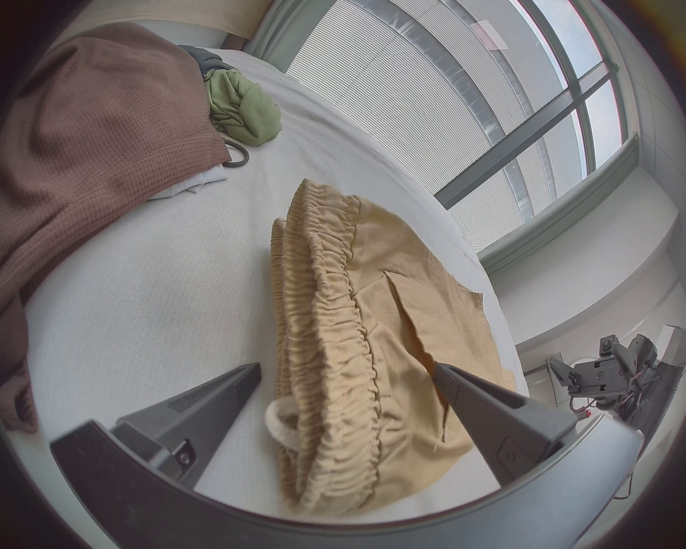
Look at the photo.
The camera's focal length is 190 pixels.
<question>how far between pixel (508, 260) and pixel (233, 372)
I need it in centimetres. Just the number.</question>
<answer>219.9</answer>
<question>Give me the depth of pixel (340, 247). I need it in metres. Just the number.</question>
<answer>0.091</answer>
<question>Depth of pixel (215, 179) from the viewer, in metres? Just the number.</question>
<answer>0.116</answer>
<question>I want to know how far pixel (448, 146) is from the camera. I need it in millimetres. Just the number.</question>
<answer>997</answer>
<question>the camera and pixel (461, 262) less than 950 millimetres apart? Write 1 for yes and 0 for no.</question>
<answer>1</answer>
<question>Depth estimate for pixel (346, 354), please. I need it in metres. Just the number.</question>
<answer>0.064</answer>
